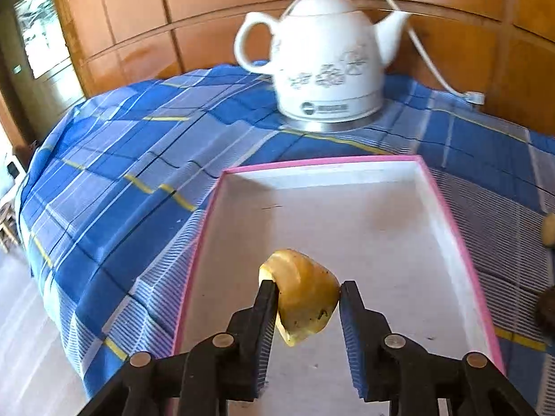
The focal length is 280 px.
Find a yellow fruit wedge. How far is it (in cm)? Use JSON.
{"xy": [309, 290], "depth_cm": 10.8}
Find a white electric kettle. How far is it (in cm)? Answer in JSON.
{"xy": [329, 56], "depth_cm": 26.5}
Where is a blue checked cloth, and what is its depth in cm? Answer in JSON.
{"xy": [112, 197], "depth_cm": 27.1}
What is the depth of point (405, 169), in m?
0.24
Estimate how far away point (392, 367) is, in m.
0.07
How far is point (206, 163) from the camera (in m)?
0.30
